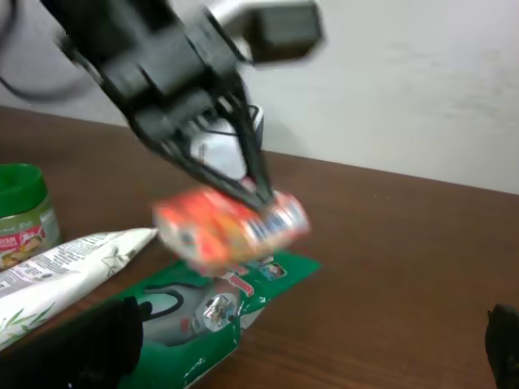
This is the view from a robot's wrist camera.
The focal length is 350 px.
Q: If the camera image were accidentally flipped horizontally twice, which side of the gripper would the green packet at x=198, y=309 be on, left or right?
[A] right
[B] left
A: B
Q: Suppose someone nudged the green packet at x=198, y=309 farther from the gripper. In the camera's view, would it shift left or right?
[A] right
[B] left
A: B
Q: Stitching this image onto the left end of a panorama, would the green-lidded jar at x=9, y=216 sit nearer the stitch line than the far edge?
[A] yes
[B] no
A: B
